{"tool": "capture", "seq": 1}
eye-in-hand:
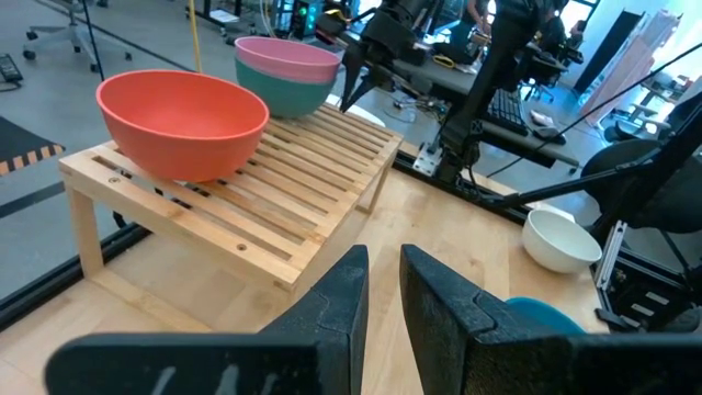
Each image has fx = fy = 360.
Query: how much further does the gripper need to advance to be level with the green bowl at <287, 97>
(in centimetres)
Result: 40.6
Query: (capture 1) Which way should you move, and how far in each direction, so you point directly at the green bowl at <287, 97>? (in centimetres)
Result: 10.2 to the left and 2.4 up
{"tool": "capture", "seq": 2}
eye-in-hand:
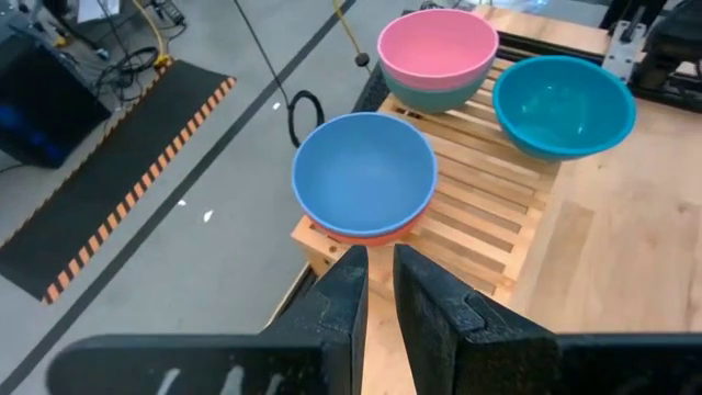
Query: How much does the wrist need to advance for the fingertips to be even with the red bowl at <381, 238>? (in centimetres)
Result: 22.4
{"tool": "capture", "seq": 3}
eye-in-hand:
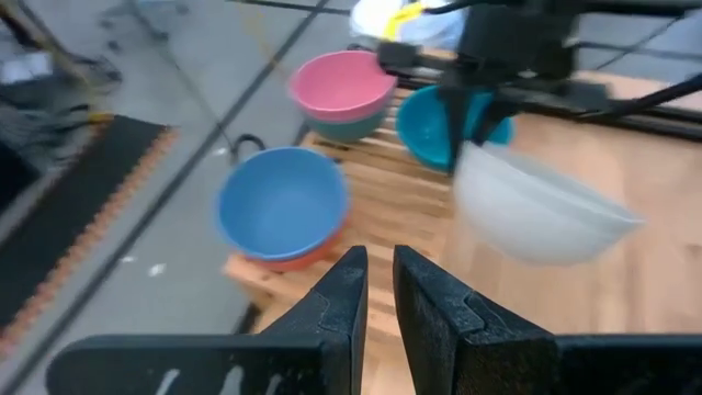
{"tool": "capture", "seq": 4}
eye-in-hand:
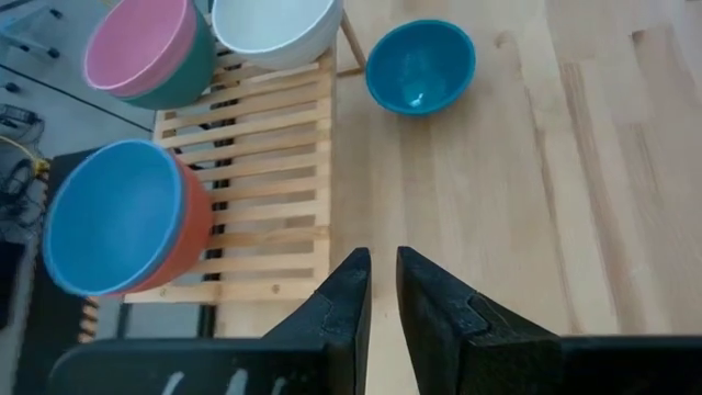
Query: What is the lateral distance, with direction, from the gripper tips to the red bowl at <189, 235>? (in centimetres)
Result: 16.5 to the left
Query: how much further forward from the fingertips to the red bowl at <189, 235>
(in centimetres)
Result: 20.2
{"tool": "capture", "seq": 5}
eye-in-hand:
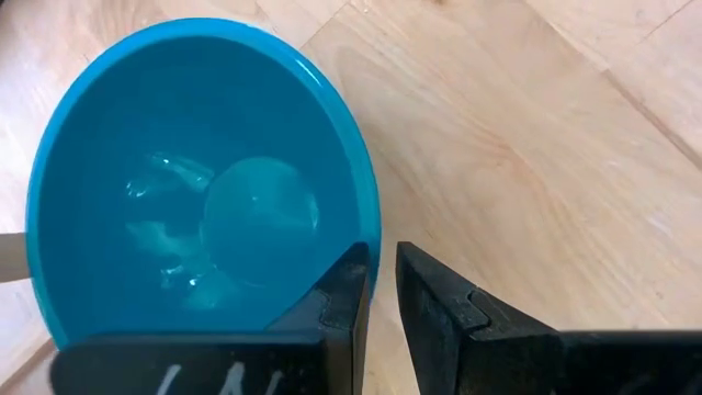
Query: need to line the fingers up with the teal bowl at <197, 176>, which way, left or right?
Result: left
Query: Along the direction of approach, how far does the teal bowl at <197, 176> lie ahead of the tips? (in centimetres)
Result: 7.5
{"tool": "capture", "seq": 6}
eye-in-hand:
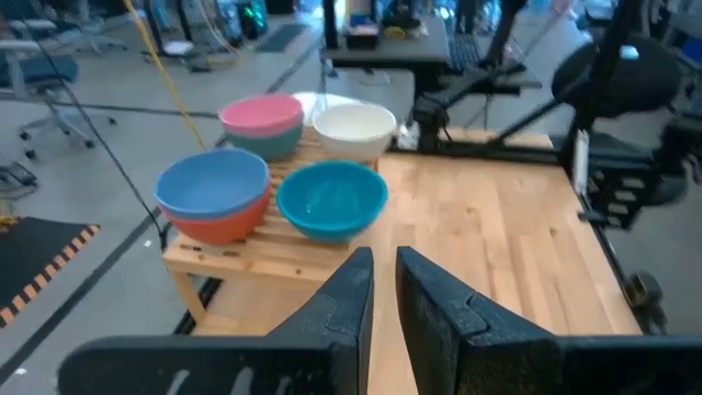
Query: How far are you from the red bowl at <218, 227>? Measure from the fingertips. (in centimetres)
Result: 37.9
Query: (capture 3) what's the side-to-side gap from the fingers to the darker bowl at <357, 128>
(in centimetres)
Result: 0.7 to the left
